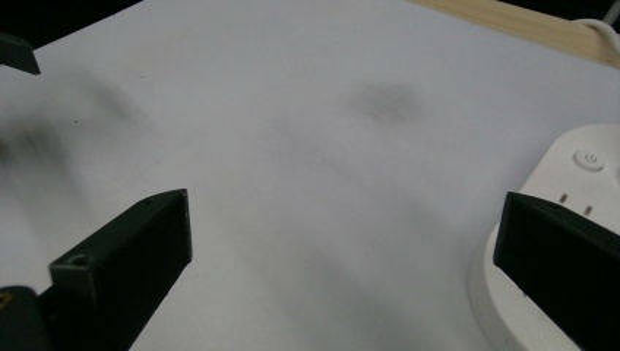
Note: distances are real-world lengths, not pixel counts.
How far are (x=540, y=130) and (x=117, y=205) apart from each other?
34.4 centimetres

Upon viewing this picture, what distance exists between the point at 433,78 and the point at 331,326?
238 mm

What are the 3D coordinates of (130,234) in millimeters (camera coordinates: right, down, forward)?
(-38, 12, 67)

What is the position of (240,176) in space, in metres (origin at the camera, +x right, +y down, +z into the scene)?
(-0.056, 0.000, 0.260)

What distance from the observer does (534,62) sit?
0.967 ft

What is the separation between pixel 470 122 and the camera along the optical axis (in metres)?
0.26

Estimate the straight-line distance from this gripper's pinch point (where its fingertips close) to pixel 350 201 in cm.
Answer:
12.4

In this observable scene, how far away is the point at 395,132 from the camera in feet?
0.87

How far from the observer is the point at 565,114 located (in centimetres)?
25.5

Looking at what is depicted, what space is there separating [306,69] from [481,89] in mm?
168

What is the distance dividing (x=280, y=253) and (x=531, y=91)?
25.5cm

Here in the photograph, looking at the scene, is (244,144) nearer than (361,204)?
No

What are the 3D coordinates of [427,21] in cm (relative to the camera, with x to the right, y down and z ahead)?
(13.3, -17.4, 35.3)

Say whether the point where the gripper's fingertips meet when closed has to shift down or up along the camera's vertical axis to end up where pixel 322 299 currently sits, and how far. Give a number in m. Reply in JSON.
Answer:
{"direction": "down", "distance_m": 0.068}

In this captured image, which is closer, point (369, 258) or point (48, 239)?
point (369, 258)

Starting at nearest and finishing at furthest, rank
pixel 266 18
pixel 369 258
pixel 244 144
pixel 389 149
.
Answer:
pixel 369 258
pixel 389 149
pixel 244 144
pixel 266 18

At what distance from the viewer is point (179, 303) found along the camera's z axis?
8.12 inches

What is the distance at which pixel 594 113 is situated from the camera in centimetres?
25.3

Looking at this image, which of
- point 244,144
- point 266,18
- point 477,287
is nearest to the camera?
point 477,287

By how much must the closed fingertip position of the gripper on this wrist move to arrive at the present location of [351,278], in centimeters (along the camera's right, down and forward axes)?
(1.8, 5.7, 9.0)

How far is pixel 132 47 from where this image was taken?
0.39m

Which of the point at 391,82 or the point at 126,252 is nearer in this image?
the point at 126,252

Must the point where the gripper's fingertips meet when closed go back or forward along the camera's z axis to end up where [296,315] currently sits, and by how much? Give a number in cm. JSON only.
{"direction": "forward", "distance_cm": 8.2}

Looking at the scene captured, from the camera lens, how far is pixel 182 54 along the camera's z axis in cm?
37.0

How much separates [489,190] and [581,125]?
102mm

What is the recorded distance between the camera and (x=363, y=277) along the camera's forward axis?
0.20 meters
